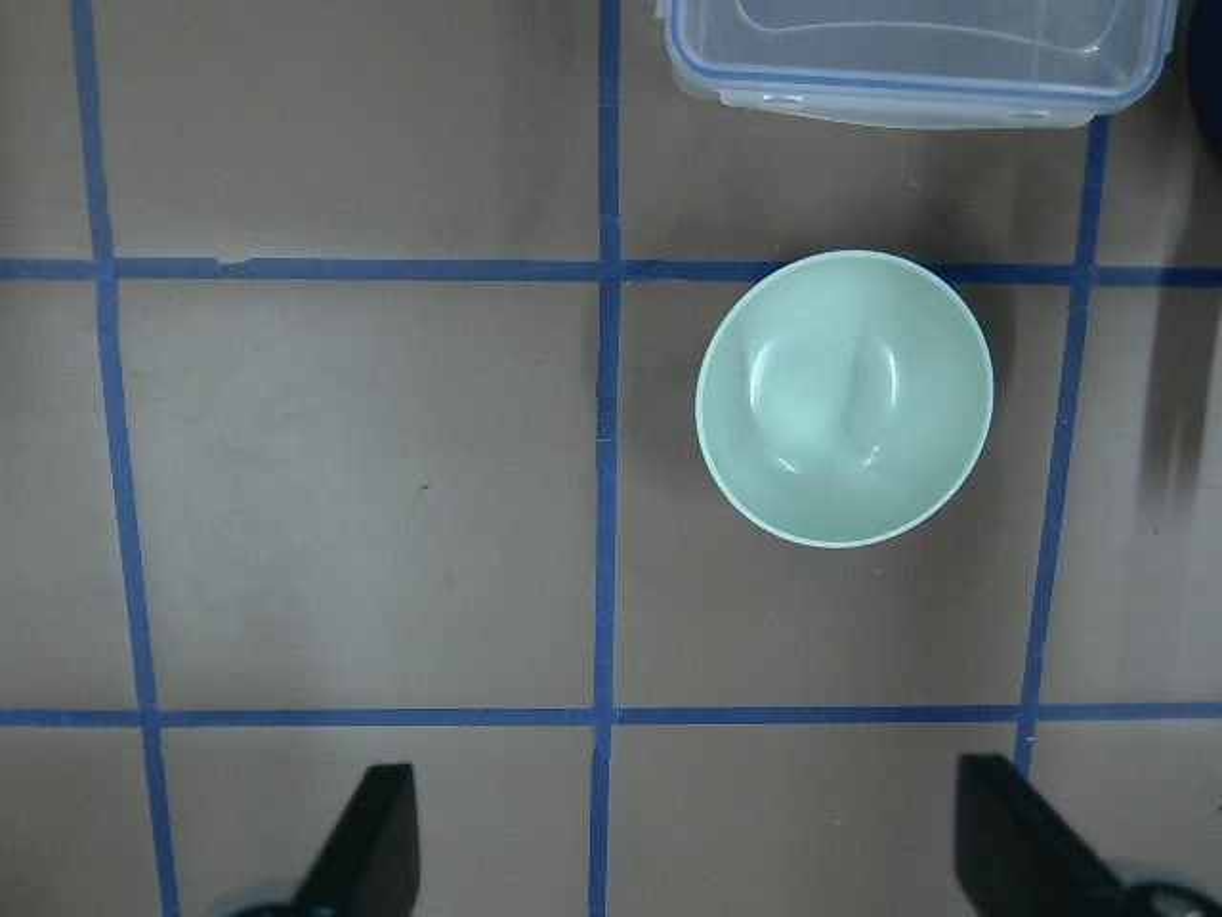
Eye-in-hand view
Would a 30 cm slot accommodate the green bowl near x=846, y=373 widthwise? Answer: Yes.
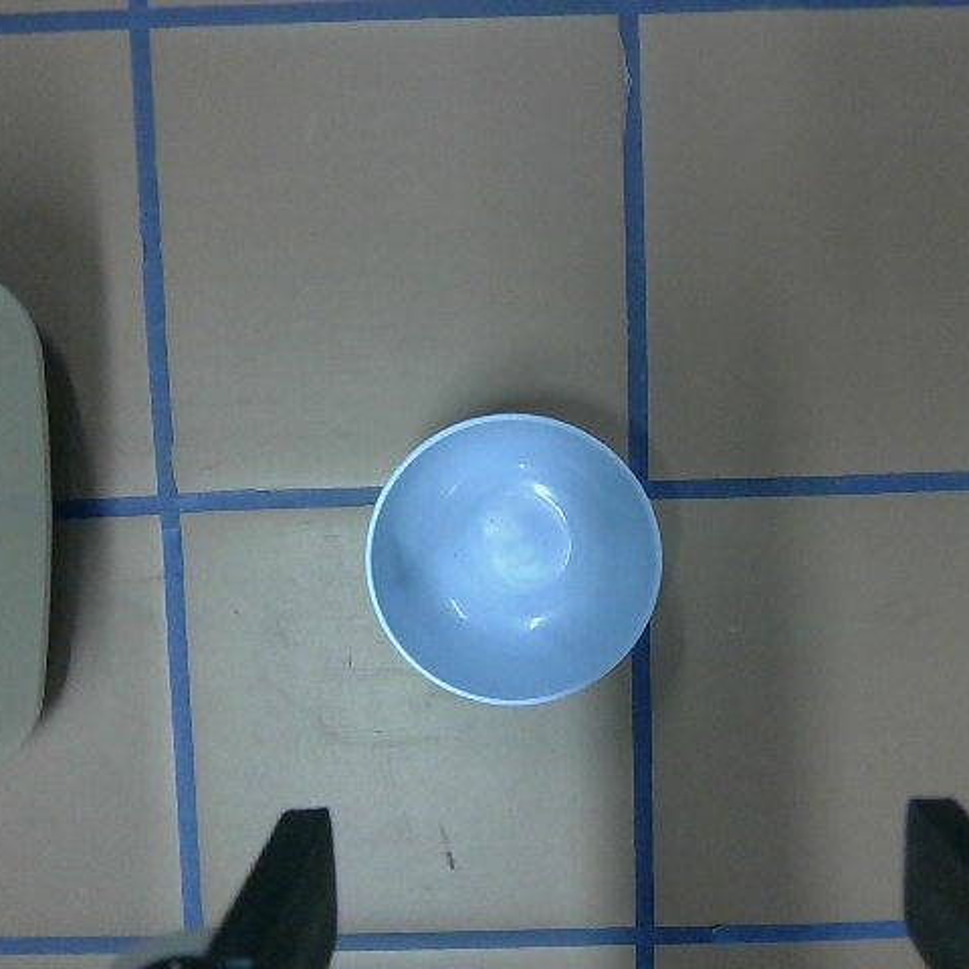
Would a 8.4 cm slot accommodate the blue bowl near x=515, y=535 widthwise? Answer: No.
